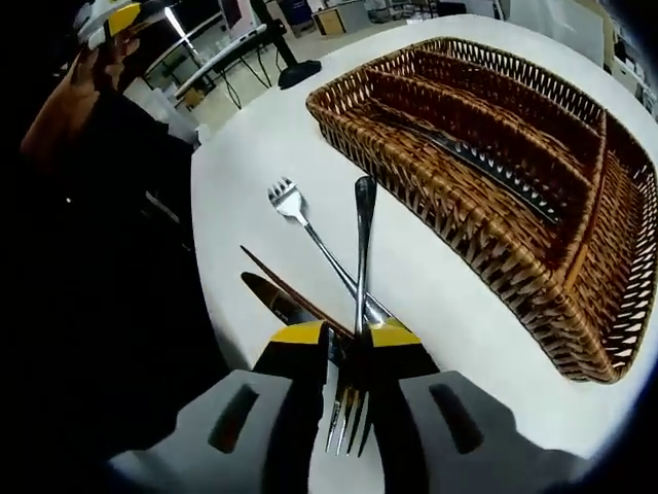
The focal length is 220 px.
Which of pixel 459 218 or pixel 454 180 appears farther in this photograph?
pixel 454 180

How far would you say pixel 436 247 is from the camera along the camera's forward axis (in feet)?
0.447

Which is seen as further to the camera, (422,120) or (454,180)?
(422,120)

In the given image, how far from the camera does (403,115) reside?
199mm

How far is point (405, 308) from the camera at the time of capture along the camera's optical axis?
0.126 m

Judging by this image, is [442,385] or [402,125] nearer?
[442,385]

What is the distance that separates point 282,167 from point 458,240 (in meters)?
0.195

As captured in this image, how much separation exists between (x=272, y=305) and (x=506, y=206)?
7.55 inches

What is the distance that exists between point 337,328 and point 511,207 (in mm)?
149

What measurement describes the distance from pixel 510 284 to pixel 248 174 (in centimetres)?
28.7

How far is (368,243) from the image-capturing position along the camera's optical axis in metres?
0.155

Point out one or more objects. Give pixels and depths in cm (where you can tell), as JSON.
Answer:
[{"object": "fork", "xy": [360, 297], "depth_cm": 13.4}, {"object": "table", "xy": [432, 279], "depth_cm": 12.8}, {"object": "basket", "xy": [576, 309]}, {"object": "knife", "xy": [275, 300], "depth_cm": 15.8}]

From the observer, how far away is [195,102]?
14.933 feet

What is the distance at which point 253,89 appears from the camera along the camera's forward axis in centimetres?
283.5

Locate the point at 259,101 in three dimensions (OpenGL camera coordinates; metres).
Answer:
(-0.177, 0.277, -0.392)

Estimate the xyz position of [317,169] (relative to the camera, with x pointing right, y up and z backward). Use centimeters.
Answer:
(-2.4, 5.9, -21.1)

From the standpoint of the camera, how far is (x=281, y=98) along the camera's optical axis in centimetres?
35.0

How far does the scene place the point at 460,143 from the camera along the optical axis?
158 millimetres
